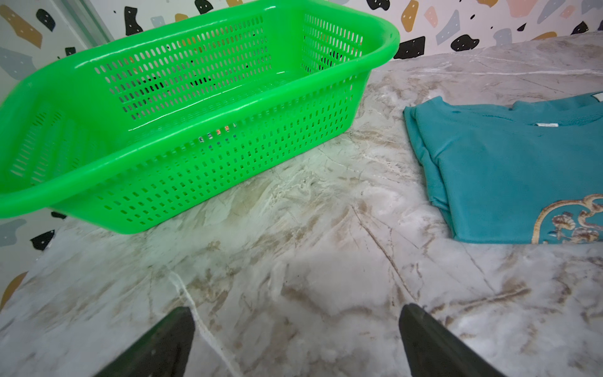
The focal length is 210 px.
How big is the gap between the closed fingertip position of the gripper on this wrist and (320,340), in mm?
68

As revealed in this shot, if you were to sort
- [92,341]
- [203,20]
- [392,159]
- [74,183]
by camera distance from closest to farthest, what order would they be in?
[74,183]
[92,341]
[392,159]
[203,20]

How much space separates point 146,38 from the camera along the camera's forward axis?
27.5 cm

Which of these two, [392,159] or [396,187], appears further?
[392,159]

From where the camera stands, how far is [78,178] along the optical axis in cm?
13.6

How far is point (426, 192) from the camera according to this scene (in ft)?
0.672

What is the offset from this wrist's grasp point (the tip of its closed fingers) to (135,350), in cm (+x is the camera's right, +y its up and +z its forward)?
(-5.1, 0.4, -2.9)

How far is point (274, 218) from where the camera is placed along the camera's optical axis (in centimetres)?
20.6

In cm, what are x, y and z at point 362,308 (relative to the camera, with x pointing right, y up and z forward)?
(4.7, -7.8, 15.3)

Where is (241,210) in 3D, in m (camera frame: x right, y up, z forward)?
(-0.059, -0.017, 0.216)

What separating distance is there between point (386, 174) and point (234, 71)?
11.48 inches

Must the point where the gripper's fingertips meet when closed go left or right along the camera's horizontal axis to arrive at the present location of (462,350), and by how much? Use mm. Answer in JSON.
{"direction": "right", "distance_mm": 52}

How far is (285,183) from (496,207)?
18.7 centimetres

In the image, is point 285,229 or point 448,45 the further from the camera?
point 448,45

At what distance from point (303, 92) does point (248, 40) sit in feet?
0.768

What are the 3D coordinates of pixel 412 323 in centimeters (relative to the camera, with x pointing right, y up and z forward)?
(4.7, -4.9, 8.6)

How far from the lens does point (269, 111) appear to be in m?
0.180

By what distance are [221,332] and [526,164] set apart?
29.2 cm

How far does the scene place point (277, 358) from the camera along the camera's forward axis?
0.142 m

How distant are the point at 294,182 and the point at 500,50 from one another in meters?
0.421

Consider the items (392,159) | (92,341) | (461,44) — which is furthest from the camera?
(461,44)

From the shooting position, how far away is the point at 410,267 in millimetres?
166

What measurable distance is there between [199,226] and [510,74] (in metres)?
0.462

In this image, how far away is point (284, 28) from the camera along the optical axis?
34.7 centimetres

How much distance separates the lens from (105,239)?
21.4cm

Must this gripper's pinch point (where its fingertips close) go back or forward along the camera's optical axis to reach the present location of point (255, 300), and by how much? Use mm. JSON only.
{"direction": "forward", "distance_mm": 69}

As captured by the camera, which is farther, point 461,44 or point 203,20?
point 461,44
